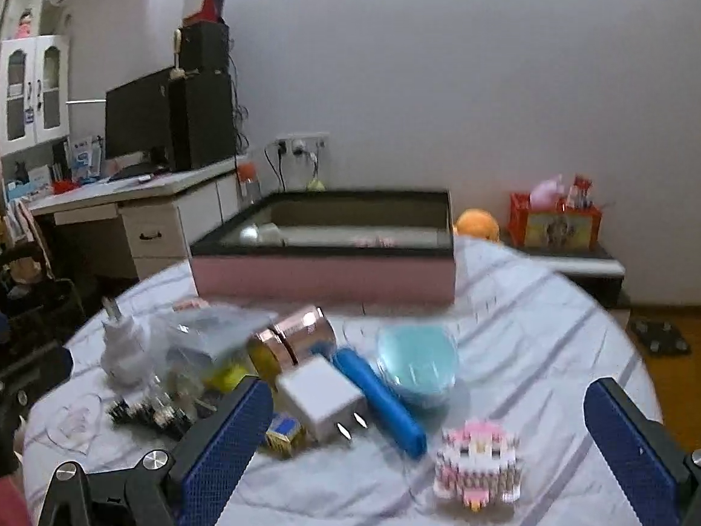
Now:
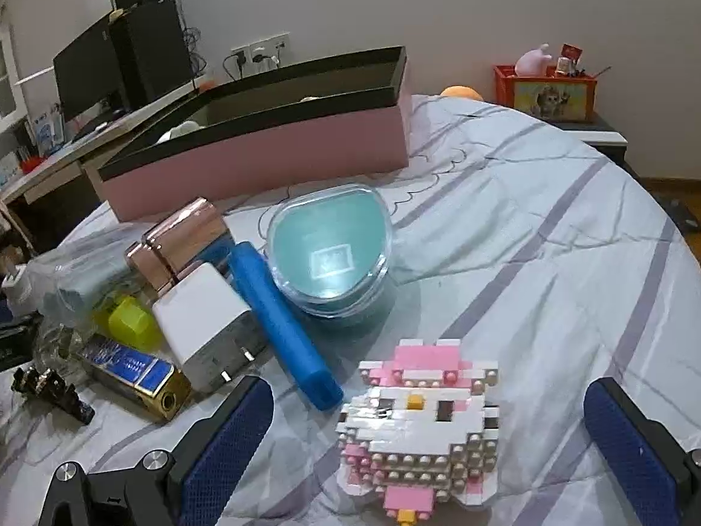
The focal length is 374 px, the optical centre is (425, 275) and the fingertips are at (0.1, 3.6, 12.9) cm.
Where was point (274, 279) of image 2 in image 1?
[381, 376]
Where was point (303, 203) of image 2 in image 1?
[398, 330]
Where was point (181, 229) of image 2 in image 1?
[305, 330]
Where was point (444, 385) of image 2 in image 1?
[493, 441]
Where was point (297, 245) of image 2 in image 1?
[398, 357]
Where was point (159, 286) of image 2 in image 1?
[282, 364]
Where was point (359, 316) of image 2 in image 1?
[438, 404]
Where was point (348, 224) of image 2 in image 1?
[431, 349]
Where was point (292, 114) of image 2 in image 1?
[375, 254]
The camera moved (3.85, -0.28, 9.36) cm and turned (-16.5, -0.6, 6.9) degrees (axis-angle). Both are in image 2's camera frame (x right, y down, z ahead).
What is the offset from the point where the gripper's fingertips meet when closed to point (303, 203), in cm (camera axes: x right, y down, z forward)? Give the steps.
Match in image 1: (398, 330)
Lens distortion: small
Without the rotation = (398, 330) rotated by (16.5, 0.6, -6.9) degrees = (402, 224)
Shift in x = 402 - 303 = 99 px
Pixels from centre = 402 - 425 = -23 px
Depth = (focal length × move right - pixels from centre × move ahead) / shift = (374 × 3.85 - (-23) × 9.36) / 99 = (1439.9 - (-215.28)) / 99 = 1655.18 / 99 = 16.7 cm
Right of the camera ≈ -5.8 cm
Down from the camera ≈ -3.4 cm
From the fingertips = (right, down, depth) - fingertips = (-5.8, -3.4, 16.7) - (0.1, 3.6, 12.9) = (-5.9, -7.0, 3.8) cm
Between the fingers? no
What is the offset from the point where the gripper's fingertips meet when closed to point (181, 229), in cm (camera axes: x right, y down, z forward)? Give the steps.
Match in image 1: (305, 330)
Lens distortion: too large to triangulate
Depth by eye ≈ 15.6 cm
Right of the camera ≈ -12.1 cm
Down from the camera ≈ -2.3 cm
From the fingertips = (right, down, depth) - fingertips = (-12.1, -2.3, 15.6) - (0.1, 3.6, 12.9) = (-12.2, -5.9, 2.7) cm
Between the fingers? no
